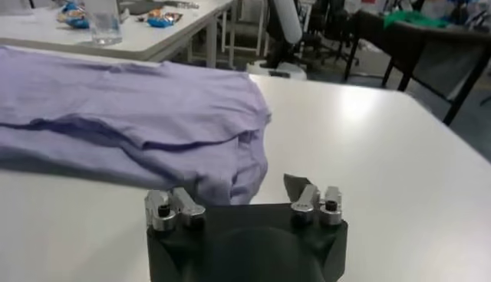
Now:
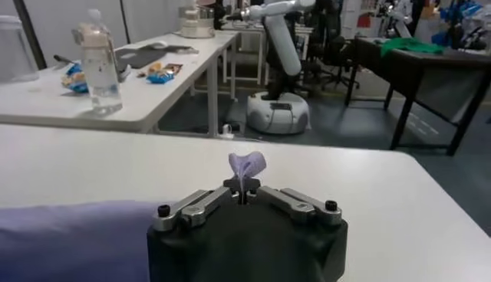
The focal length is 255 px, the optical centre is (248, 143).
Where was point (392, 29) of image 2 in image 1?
[396, 7]
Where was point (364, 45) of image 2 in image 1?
[367, 18]
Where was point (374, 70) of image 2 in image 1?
[376, 42]
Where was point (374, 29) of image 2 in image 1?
[378, 6]
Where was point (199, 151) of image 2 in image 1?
[202, 76]
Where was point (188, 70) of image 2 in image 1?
[188, 20]
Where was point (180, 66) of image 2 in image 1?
[180, 15]
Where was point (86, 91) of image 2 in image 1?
[83, 26]
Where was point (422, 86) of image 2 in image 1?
[421, 61]
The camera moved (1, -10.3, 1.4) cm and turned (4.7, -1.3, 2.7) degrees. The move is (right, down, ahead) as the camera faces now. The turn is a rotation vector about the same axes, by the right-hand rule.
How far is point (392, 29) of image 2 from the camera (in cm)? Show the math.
Match in image 1: (396, 7)
Lens distortion: small
Corrected for the turn = (396, 7) rotated by (-4.7, 1.3, -2.7) degrees = (392, 25)
Shift in y = 25 - 29 = -4 px, too small to triangulate
Estimated depth: about 512.6 cm
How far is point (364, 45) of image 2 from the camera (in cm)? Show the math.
Match in image 1: (367, 18)
Lens distortion: small
Corrected for the turn = (367, 18) rotated by (-4.7, 1.3, -2.7) degrees = (364, 36)
Shift in y = 36 - 45 = -9 px, too small to triangulate
Estimated depth: about 249.8 cm
